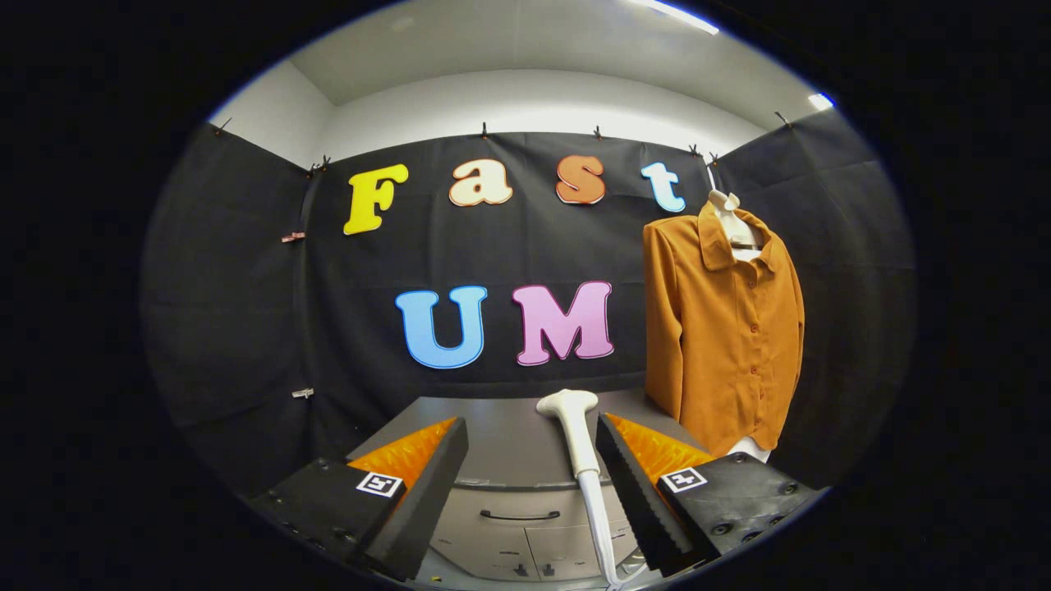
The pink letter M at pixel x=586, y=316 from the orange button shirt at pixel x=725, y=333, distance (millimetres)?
Approx. 547 mm
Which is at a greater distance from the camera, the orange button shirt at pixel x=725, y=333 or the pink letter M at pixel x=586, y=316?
The pink letter M
